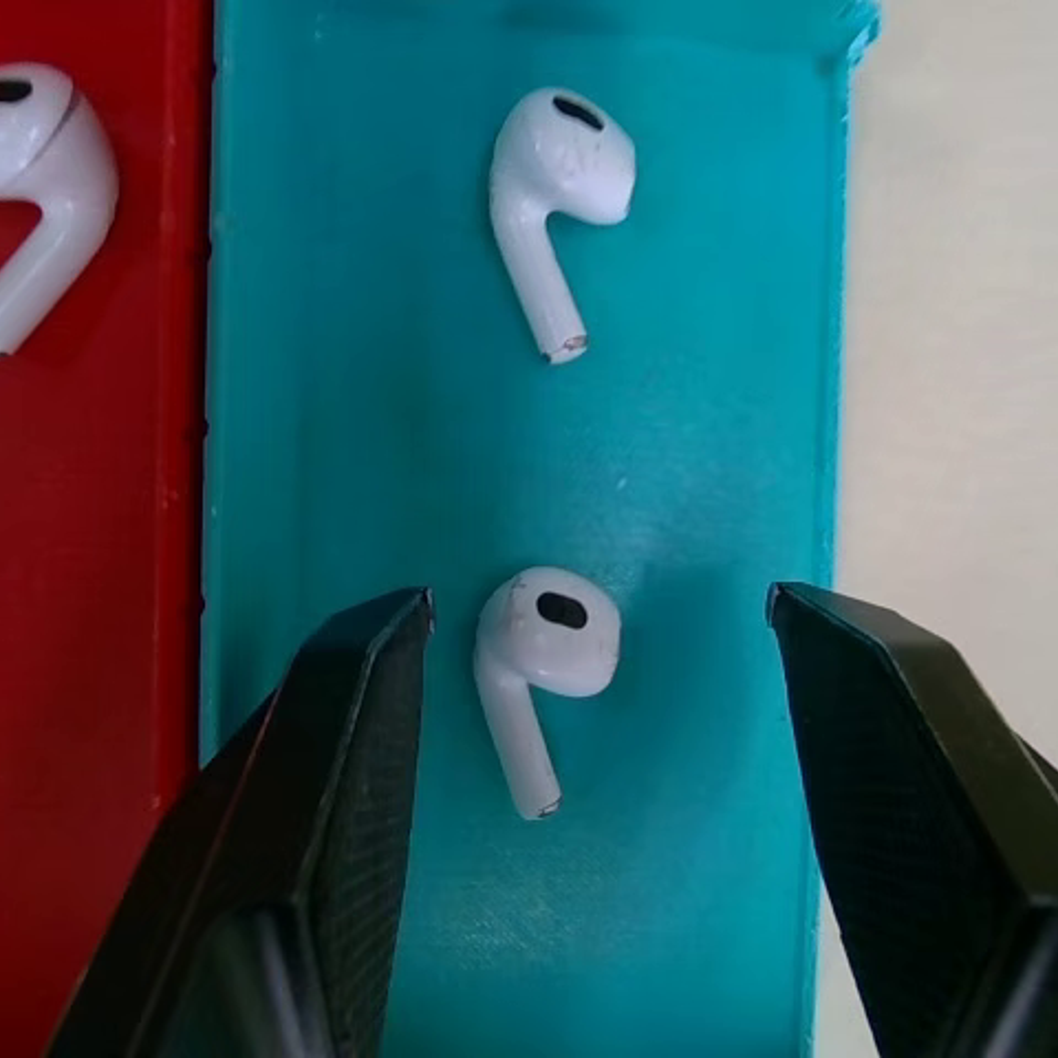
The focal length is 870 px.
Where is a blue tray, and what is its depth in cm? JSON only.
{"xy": [395, 441], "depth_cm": 12.0}
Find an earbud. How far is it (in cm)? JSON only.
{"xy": [18, 133], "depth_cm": 10.0}
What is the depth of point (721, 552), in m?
0.119
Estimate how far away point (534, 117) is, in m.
0.106
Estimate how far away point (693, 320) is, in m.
0.121
